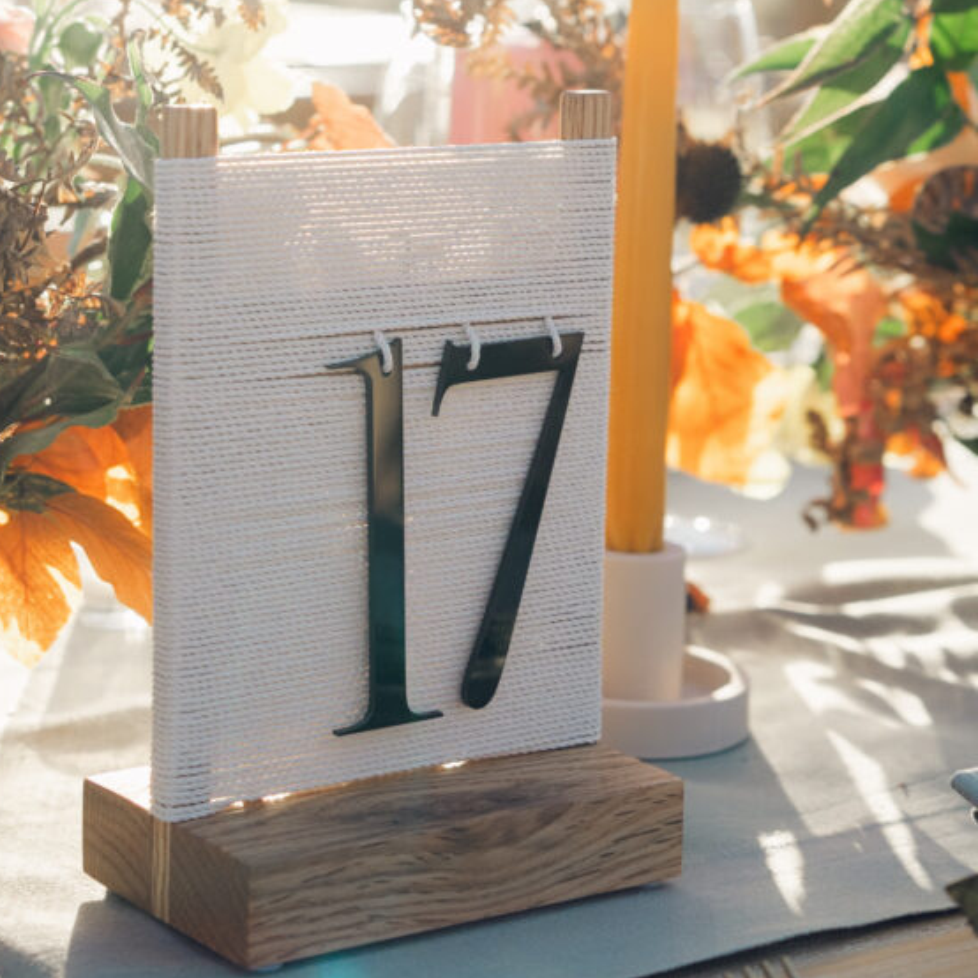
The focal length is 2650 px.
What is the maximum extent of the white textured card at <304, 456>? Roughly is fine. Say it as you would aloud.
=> Seven inches
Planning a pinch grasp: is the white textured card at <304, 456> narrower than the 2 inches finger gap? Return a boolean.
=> False
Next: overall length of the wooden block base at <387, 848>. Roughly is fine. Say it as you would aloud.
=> Six inches
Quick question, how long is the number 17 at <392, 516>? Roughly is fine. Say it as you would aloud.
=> Four inches
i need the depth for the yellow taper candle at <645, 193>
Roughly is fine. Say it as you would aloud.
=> Thirty-two inches
